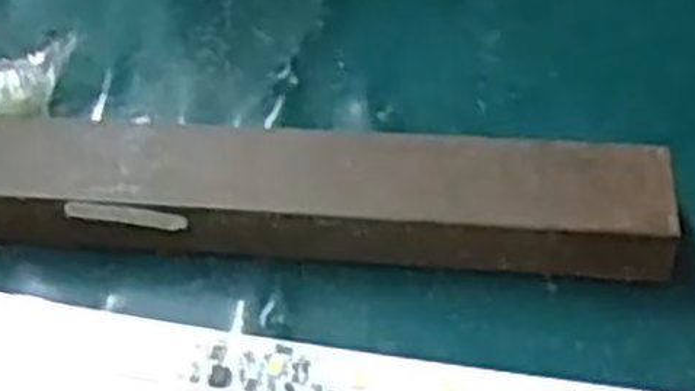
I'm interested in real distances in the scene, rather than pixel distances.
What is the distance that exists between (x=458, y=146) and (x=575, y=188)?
33 millimetres

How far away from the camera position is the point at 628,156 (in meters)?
0.290

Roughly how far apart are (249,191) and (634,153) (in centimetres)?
10.1

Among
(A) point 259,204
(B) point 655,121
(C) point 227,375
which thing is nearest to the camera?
(C) point 227,375

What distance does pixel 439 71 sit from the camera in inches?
13.65

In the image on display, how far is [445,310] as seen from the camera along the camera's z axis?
0.920 ft

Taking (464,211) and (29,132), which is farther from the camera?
(29,132)

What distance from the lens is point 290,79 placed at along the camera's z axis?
34.7 cm

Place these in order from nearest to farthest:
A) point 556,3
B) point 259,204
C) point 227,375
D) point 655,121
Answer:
point 227,375, point 259,204, point 655,121, point 556,3

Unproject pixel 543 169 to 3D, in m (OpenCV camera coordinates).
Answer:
(0.051, -0.007, 0.288)

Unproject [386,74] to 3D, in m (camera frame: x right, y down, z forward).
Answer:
(0.012, -0.038, 0.345)

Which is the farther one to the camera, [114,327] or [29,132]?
[29,132]

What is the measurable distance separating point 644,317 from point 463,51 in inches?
4.55

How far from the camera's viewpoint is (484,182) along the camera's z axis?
0.284 metres

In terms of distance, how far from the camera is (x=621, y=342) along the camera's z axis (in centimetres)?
27.1

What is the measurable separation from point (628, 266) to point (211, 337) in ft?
0.348

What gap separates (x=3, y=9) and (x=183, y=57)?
7.5cm

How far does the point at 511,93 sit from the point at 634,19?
0.059 meters

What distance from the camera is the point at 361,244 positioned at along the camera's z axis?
0.935ft

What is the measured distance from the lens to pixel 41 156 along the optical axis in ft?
0.981

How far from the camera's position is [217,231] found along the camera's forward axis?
11.35 inches

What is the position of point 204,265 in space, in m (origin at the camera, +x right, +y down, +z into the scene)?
(-0.038, 0.019, 0.294)
